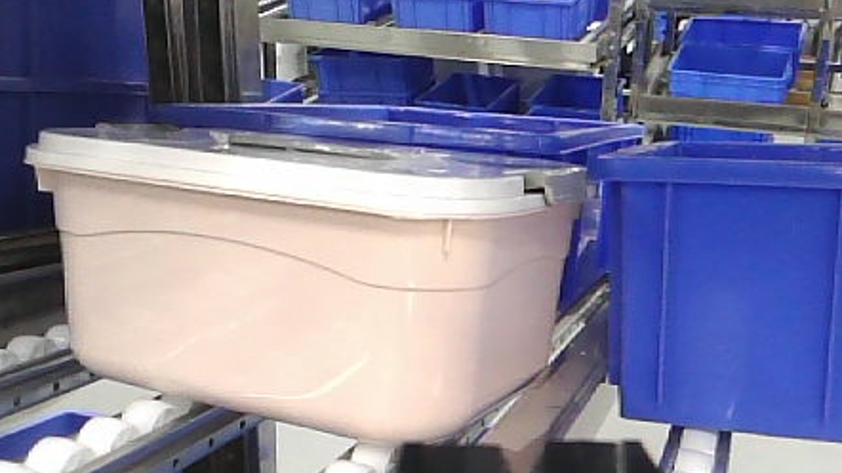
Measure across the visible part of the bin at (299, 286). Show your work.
Real size ≈ 30.2 cm
Endpoints: (63, 265), (554, 310)
Size in the image = √((554 - 63)² + (310 - 265)²) = 493 px
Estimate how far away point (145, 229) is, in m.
0.54
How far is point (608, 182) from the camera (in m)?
0.60
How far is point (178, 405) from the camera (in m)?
0.58
